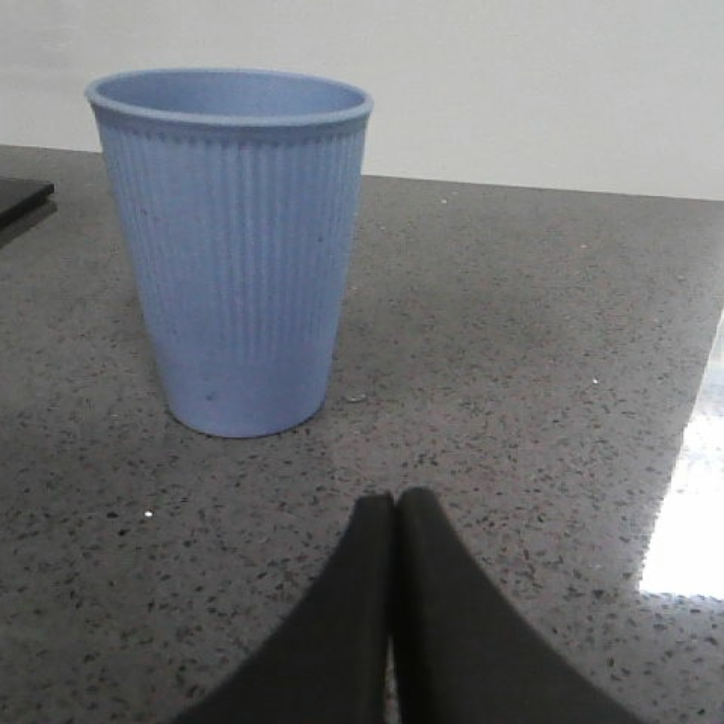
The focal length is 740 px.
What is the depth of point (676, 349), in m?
0.332
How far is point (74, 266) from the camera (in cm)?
36.9
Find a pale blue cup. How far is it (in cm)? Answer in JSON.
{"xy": [236, 249], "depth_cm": 20.8}
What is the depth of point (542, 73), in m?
0.504
